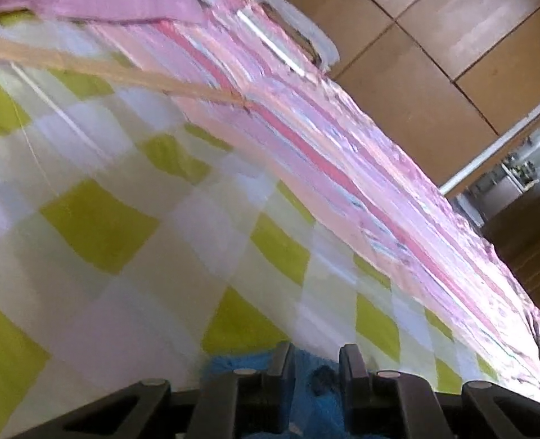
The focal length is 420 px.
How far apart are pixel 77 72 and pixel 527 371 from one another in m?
0.791

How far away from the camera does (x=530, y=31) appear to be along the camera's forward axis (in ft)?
5.451

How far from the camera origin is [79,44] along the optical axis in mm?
343

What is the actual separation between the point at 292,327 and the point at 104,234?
0.135 meters

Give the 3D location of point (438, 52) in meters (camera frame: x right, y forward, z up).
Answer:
(0.802, 1.837, 0.844)

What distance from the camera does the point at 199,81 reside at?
0.495 metres

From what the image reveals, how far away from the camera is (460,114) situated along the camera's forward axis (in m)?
1.958

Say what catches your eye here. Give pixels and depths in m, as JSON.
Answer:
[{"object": "pink striped blanket", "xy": [316, 134], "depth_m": 0.645}]

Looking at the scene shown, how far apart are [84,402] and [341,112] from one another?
2.834 ft

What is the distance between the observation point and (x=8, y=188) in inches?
7.34

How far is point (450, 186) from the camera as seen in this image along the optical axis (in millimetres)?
2309

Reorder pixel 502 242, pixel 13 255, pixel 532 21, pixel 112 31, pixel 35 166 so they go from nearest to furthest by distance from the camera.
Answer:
pixel 13 255 → pixel 35 166 → pixel 112 31 → pixel 532 21 → pixel 502 242

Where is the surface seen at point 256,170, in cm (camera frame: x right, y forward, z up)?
(-1.3, 40.0, 4.7)

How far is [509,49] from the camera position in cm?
174.1

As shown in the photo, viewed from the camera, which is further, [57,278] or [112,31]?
[112,31]

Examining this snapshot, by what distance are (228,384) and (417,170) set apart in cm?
107.5

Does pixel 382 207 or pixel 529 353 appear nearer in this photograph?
pixel 382 207

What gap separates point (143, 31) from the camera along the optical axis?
48.1 cm
